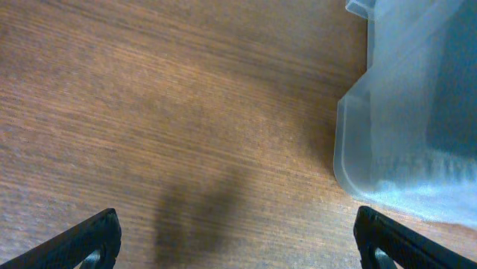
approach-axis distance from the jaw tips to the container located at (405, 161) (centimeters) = 2.5
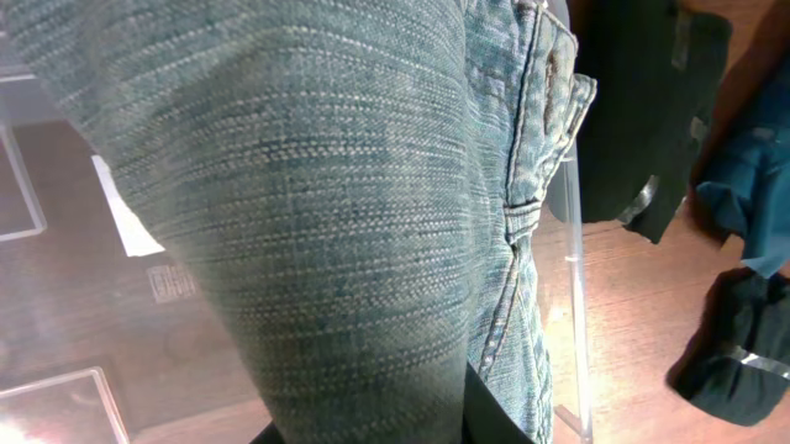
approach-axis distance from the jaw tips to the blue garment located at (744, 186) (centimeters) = 25.1
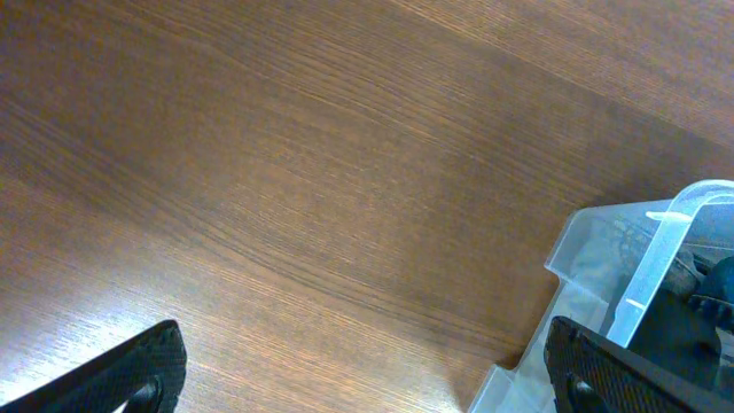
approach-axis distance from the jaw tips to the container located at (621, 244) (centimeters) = 16.3
